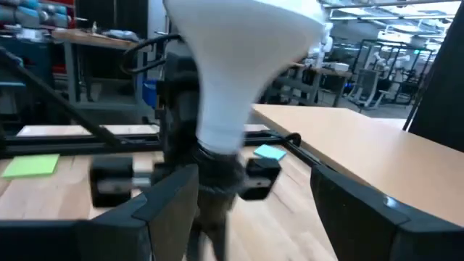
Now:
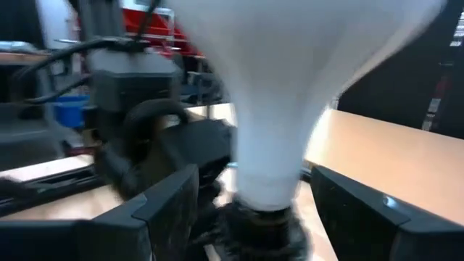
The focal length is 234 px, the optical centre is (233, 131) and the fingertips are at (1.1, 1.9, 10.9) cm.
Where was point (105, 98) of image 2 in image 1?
[168, 74]
